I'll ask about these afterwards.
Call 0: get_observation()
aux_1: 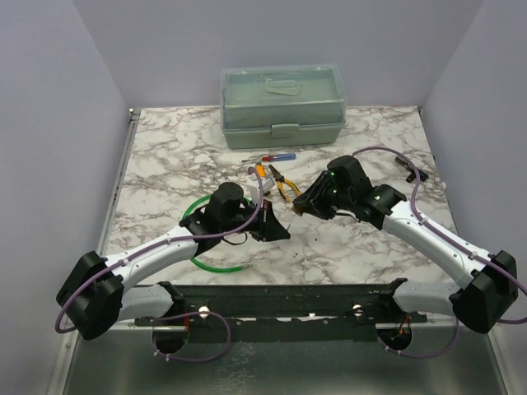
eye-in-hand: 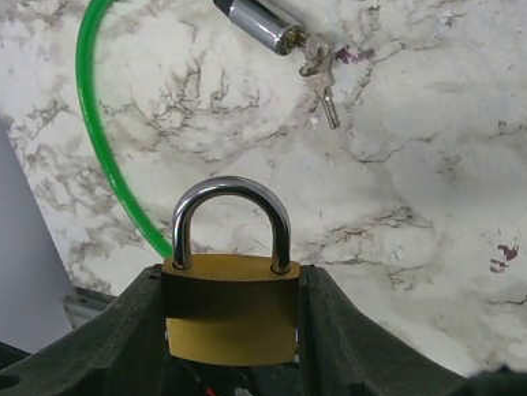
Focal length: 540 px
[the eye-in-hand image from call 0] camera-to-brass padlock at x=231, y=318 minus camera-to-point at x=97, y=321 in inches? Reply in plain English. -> Seen from the camera, the brass padlock at x=231, y=318 lies further off than the point at x=97, y=321 by about 1.6 inches.
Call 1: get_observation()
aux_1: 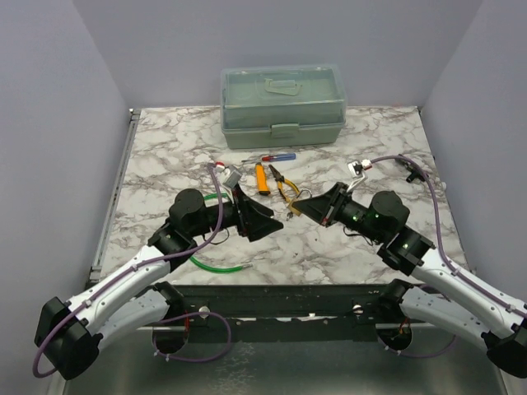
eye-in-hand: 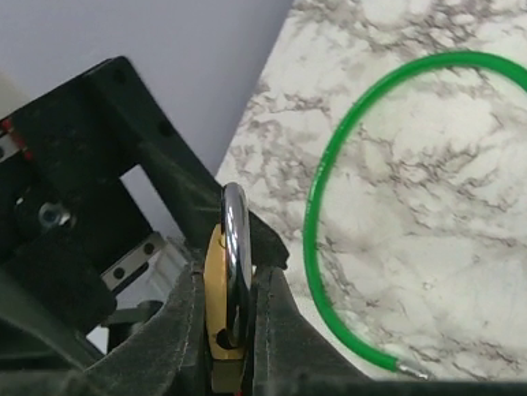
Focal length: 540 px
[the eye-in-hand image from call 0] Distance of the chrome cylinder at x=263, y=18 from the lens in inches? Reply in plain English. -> The camera depth at the chrome cylinder at x=263, y=18 is 11.7 inches.
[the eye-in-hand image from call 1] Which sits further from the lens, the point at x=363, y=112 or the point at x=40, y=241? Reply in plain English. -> Of the point at x=40, y=241 and the point at x=363, y=112, the camera is farther from the point at x=363, y=112.
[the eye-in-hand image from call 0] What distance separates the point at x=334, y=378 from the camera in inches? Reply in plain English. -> The point at x=334, y=378 sits 3.1 inches from the camera.
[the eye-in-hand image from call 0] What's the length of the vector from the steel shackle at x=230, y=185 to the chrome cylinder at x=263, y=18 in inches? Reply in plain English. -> The direct distance between the steel shackle at x=230, y=185 and the chrome cylinder at x=263, y=18 works out to 7.6 inches.
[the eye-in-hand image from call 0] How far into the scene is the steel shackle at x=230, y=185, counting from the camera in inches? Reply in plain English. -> From where the picture was taken, the steel shackle at x=230, y=185 is about 5.1 inches away.
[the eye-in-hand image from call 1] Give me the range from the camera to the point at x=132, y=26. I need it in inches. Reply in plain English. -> The camera is separated from the point at x=132, y=26 by 27.6 inches.
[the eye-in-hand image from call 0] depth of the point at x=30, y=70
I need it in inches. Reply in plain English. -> The point at x=30, y=70 appears at a camera distance of 21.5 inches.
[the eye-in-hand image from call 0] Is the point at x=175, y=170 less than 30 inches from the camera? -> Yes
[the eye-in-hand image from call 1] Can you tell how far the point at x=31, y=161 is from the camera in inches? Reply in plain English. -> The point at x=31, y=161 lies at roughly 9.1 inches from the camera.
